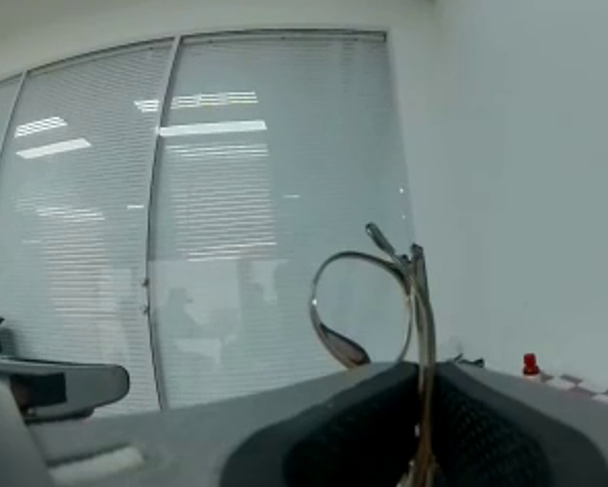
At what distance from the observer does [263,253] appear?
128.7 centimetres

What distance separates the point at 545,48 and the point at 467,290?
941 mm

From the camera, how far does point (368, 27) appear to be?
1.33 meters

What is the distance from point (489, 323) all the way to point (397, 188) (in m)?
0.69

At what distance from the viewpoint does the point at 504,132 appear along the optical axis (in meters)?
0.83

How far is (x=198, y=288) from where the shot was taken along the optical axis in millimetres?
1302

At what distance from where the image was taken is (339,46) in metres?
1.37

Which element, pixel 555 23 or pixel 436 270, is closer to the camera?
pixel 555 23

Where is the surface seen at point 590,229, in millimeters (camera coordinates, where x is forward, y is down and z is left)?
(501, -19, -634)

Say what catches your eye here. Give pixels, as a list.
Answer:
- thin-framed glasses [385,340]

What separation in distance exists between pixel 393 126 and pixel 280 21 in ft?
2.62

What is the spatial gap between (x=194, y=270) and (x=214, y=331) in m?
0.25

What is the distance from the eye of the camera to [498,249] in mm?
954

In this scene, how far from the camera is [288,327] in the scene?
124.3cm

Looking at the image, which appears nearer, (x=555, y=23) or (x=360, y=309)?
(x=555, y=23)

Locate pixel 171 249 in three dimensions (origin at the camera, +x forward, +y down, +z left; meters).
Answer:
(1.333, 0.029, 0.540)

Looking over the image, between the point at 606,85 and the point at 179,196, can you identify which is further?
the point at 179,196

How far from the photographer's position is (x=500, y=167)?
2.906 ft
